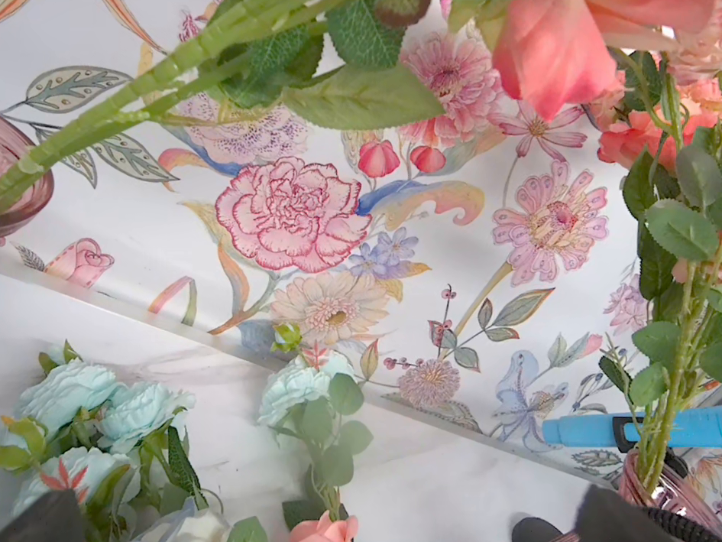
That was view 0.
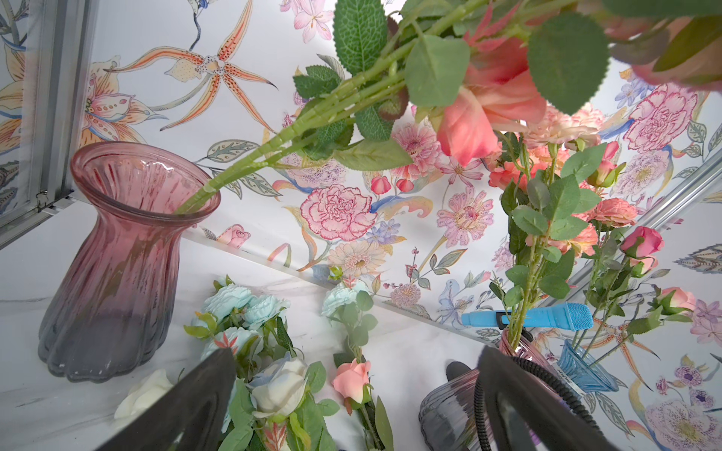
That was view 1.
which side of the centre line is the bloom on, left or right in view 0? right
